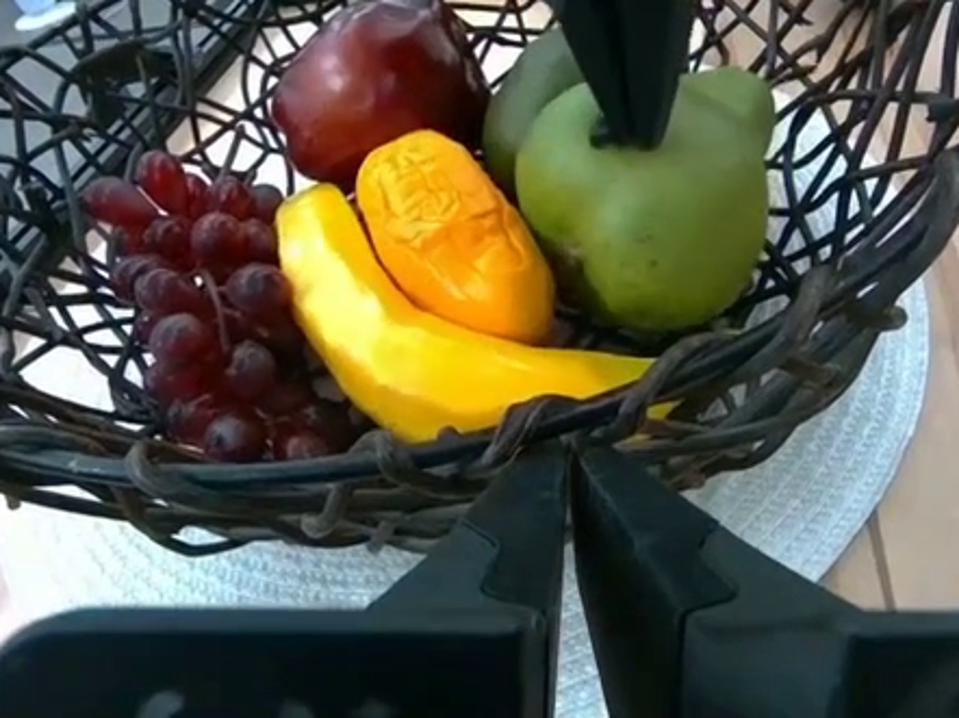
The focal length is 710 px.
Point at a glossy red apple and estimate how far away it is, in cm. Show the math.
Position in the image: (382, 81)
Endpoints: (276, 122), (471, 55)
Size in pixels = √((471 − 276)² + (122 − 55)²) = 206 px
True size ≈ 8.1 cm
Depth = focal length × true size / size in pixels = 710 × 8.1 / 206 = 27.9 cm
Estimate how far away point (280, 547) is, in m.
0.208
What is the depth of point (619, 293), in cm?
20.3
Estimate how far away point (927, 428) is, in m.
0.202
